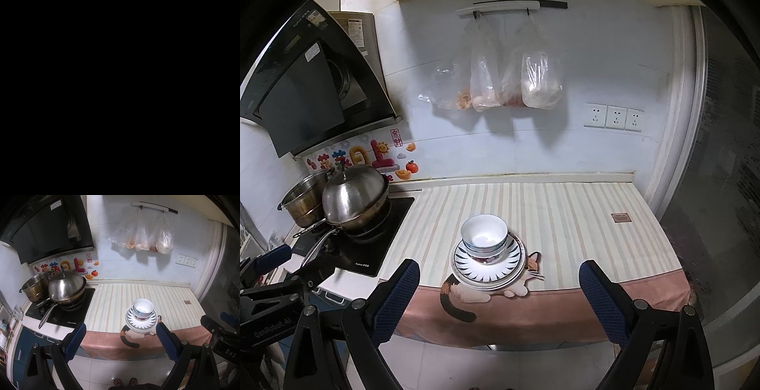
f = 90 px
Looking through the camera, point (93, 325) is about 0.525 metres away.
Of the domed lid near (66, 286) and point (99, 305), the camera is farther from point (99, 305).
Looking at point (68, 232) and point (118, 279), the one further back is point (118, 279).
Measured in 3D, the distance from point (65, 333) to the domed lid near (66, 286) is 0.288 metres.
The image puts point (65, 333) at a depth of 0.470 metres.
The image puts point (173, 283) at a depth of 0.801 metres.
